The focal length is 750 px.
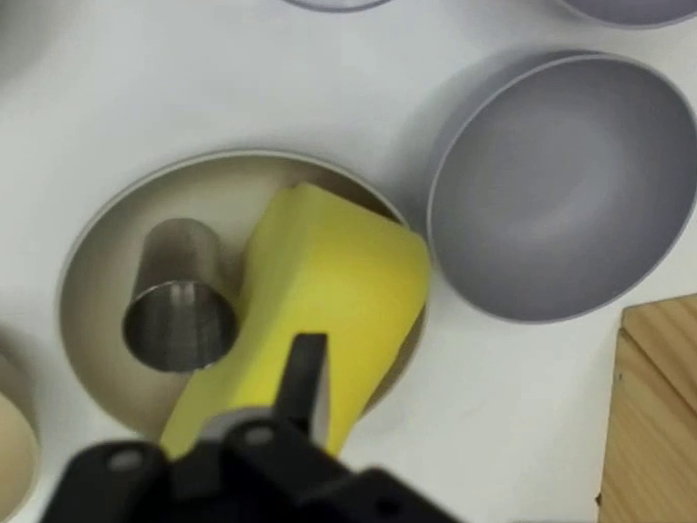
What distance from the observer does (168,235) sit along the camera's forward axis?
17.54 inches

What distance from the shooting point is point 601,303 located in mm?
478

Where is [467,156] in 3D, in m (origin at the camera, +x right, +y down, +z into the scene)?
(0.077, -0.068, 0.483)

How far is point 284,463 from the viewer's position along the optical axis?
0.355 ft

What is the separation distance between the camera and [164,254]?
1.394 ft

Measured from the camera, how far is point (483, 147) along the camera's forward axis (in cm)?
48.3

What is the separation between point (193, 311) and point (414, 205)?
163mm

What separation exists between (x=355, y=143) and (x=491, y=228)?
112 mm

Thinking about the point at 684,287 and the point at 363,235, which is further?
the point at 684,287

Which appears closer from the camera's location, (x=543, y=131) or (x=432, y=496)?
(x=543, y=131)

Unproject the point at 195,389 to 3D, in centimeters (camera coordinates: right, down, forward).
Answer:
(-9.0, 7.6, 45.2)

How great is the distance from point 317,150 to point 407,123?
0.193ft

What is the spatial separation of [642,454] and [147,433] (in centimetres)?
37.1

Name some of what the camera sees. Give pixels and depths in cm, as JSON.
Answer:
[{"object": "shallow tan bowl", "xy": [95, 312], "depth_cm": 47.3}, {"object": "gray bowl", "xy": [568, 184], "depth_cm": 50.5}, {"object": "metal tumbler", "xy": [181, 256], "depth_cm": 41.8}]

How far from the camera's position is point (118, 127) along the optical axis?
1.446 feet

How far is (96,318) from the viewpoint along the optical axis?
474 millimetres

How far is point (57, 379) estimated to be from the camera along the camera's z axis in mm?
516

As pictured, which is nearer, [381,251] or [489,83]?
[381,251]
